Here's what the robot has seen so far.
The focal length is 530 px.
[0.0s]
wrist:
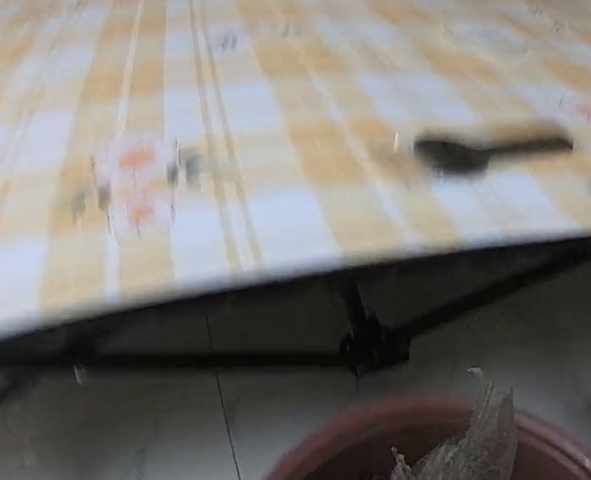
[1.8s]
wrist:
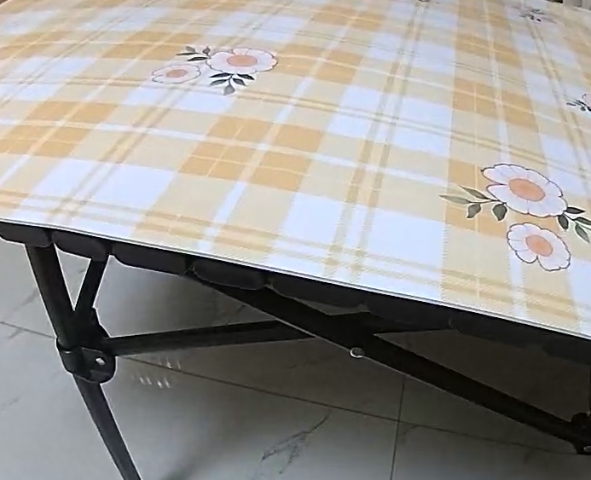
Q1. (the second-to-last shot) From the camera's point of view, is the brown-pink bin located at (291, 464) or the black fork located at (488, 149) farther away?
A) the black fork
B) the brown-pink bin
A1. B) the brown-pink bin

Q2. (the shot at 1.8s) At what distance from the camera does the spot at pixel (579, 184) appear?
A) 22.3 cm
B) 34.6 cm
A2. A) 22.3 cm

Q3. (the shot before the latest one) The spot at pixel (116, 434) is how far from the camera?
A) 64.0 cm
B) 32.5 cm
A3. A) 64.0 cm

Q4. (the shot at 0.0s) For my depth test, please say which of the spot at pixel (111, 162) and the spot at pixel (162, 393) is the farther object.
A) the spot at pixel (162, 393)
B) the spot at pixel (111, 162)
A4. A) the spot at pixel (162, 393)

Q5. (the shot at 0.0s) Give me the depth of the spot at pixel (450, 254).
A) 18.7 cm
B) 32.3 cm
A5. A) 18.7 cm

